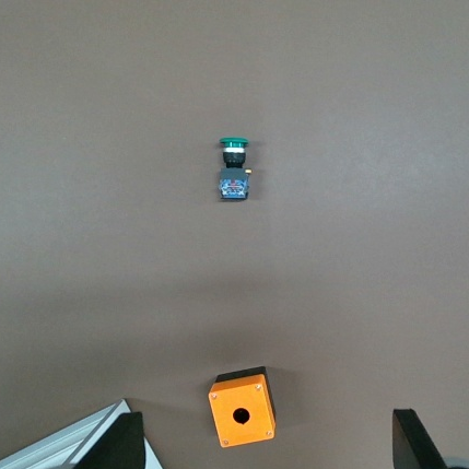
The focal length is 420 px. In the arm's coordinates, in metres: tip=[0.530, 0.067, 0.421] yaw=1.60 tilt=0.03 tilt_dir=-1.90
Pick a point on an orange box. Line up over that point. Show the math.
Orange box: at (241, 409)
Spot straight below the gripper: (295, 274)
Gap right in the picture: about -0.074 m
Gap up in the picture: about -0.174 m
Picture right, in the arm's axes = (cos(yaw), sin(yaw)) = (cos(1.60), sin(1.60)) = (-0.029, 1.000)
Picture up, in the arm's axes = (-sin(yaw), cos(yaw)) = (-1.000, -0.029)
Move = gap right * picture right + gap up * picture up = -0.074 * (-0.029, 1.000) + (-0.174) * (-1.000, -0.029) = (0.176, -0.069) m
Goal = tip + move = (0.530, 0.067) + (0.176, -0.069) = (0.706, -0.002) m
Distance to move = sqrt(0.176^2 + (-0.069)^2) = 0.189 m
Lined up before moving (within 0.02 m)? 0.189 >= 0.02, so no
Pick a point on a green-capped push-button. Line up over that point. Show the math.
Green-capped push-button: at (233, 164)
Spot straight below the gripper: (295, 274)
Gap right in the picture: about -0.079 m
Gap up in the picture: about 0.150 m
Picture right, in the arm's axes = (cos(yaw), sin(yaw)) = (cos(1.60), sin(1.60)) = (-0.029, 1.000)
Picture up, in the arm's axes = (-sin(yaw), cos(yaw)) = (-1.000, -0.029)
Move = gap right * picture right + gap up * picture up = -0.079 * (-0.029, 1.000) + 0.150 * (-1.000, -0.029) = (-0.148, -0.083) m
Goal = tip + move = (0.530, 0.067) + (-0.148, -0.083) = (0.382, -0.016) m
Distance to move = sqrt((-0.148)^2 + (-0.083)^2) = 0.170 m
Lined up before moving (within 0.02 m)? 0.170 >= 0.02, so no
